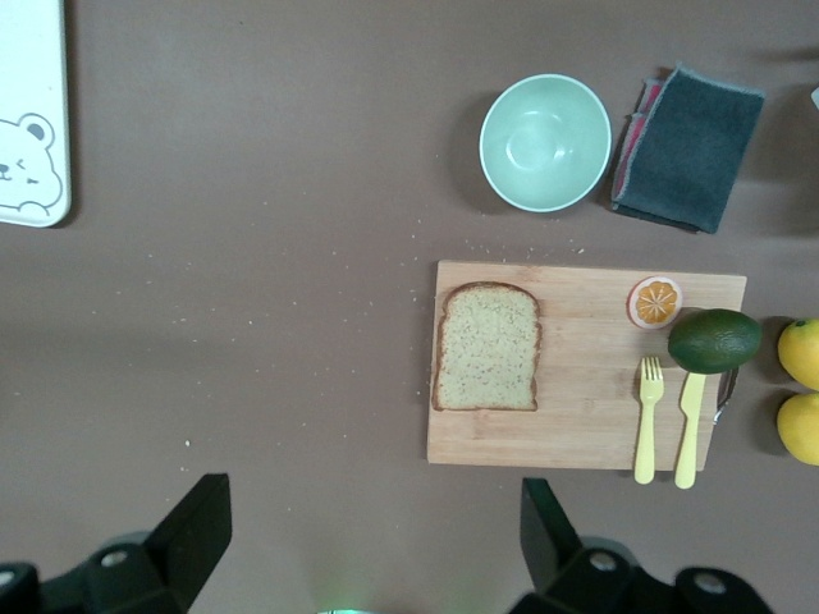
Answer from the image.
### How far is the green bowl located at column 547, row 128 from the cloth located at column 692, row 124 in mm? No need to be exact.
143

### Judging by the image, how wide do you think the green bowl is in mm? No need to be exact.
117

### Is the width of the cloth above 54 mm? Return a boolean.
True

